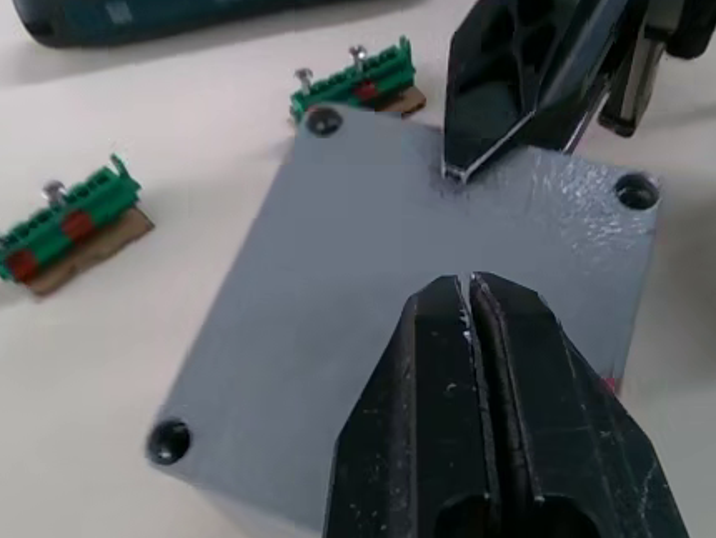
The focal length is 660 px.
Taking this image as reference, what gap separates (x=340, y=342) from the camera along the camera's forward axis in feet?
0.382

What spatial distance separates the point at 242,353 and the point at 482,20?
0.274 feet

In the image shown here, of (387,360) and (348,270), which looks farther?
(348,270)

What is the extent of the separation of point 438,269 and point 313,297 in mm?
24

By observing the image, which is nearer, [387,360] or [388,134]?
[387,360]

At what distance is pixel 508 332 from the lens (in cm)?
7.4

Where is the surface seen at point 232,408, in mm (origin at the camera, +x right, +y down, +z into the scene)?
(-21, 24, 114)

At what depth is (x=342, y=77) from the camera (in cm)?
23.0

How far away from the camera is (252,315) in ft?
0.398

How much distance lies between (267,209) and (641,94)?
4.24 inches

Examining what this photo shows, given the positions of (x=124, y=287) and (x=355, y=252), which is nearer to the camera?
(x=355, y=252)

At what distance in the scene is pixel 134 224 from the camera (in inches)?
8.64

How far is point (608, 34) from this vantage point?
5.09 inches

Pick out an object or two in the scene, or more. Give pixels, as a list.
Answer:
- lid [418,278]

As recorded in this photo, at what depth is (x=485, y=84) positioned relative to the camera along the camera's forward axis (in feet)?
0.436

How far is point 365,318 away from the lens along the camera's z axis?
0.388ft

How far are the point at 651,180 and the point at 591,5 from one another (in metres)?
0.040

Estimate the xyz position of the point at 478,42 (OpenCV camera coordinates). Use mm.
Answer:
(25, -47, 132)
